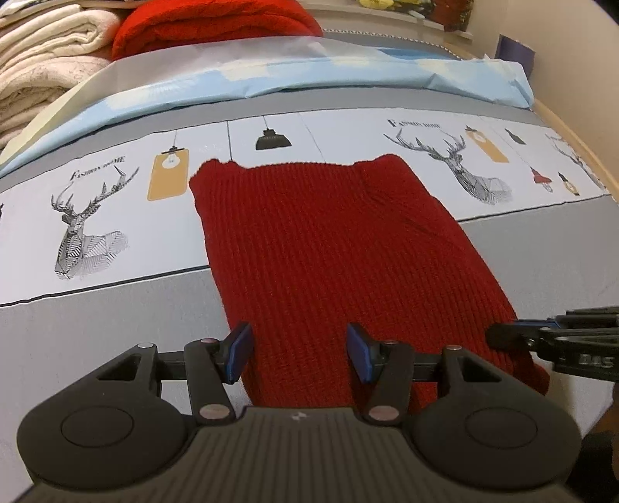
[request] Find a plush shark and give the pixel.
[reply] not found
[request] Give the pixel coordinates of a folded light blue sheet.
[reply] 348,73
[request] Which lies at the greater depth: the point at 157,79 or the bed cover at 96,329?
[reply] point at 157,79
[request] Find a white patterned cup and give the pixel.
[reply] white patterned cup not found
